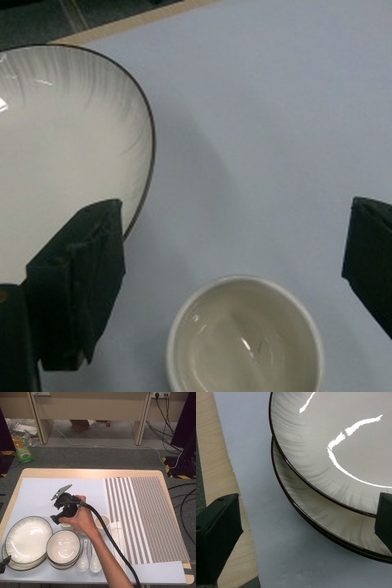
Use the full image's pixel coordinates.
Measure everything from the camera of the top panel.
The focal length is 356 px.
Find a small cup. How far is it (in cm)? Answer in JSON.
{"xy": [246, 339], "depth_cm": 19.7}
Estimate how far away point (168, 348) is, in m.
0.14
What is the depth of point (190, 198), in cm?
24.3
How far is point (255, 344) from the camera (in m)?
0.20
